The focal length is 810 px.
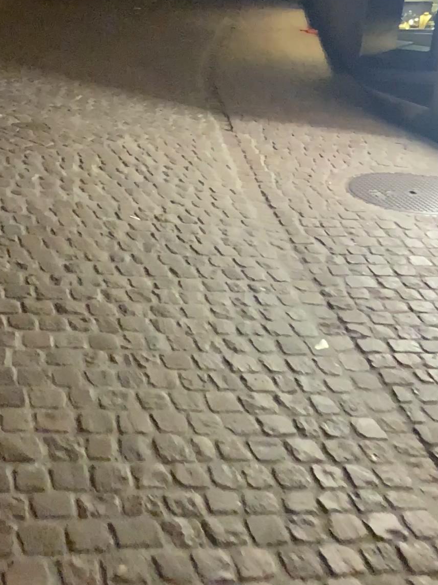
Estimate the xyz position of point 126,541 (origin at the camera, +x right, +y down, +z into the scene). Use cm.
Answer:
(-21, 56, 183)

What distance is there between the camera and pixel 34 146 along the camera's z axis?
166 inches

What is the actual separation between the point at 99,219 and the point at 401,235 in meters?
1.45

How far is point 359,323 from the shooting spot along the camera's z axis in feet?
10.1

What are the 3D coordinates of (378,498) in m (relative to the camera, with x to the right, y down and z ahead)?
(0.42, 0.54, 2.16)

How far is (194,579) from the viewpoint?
177cm

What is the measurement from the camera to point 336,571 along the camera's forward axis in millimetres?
1874

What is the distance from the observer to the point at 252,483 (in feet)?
6.92

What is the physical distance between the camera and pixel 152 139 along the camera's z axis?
15.6 feet

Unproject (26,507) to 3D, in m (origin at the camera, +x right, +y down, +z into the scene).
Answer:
(-0.44, 0.50, 1.85)

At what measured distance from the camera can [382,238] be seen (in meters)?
3.88

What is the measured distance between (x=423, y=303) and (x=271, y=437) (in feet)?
4.02

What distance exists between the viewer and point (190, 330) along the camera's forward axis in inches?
110

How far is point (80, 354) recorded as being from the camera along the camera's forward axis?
2517mm

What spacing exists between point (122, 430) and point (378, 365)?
1011mm
